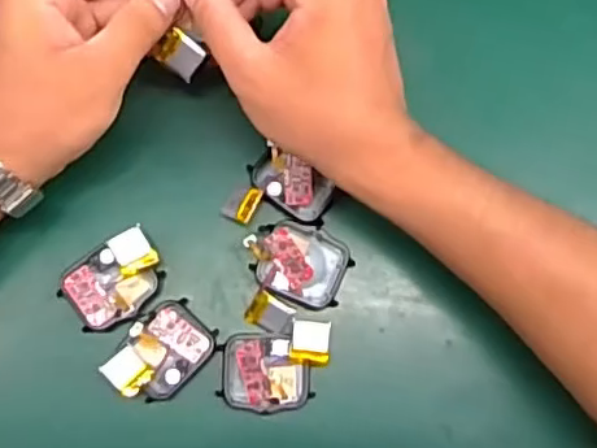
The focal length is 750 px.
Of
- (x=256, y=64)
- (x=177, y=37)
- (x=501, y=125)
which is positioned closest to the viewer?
(x=256, y=64)

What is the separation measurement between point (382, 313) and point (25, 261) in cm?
18.6

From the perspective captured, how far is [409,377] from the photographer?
15.32 inches

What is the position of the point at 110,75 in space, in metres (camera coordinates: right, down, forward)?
(-0.084, -0.066, 0.335)

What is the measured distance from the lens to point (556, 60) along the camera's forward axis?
0.422m

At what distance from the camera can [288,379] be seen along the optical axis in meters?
0.381

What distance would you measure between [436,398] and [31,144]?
23.5 cm

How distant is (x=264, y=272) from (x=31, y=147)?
12.6 centimetres

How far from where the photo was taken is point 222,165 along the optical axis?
399mm

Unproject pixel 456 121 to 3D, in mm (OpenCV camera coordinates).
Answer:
(89, -58, 424)

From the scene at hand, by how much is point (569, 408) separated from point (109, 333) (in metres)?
0.234

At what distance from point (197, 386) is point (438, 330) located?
12.7 centimetres

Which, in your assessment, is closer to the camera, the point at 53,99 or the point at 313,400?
the point at 53,99

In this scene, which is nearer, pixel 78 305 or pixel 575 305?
pixel 575 305

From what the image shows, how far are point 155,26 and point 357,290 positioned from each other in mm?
166

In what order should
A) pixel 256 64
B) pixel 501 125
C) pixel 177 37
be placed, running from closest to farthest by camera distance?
pixel 256 64 < pixel 177 37 < pixel 501 125

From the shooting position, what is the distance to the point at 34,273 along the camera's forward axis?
38.2 cm

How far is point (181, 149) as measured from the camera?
0.398 m

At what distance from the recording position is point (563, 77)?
16.63 inches

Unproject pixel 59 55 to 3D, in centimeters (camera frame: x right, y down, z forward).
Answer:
(-10.4, -7.3, 32.5)

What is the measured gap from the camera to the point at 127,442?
1.216 ft

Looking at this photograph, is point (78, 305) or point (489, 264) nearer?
point (489, 264)

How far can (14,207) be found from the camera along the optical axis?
1.134ft
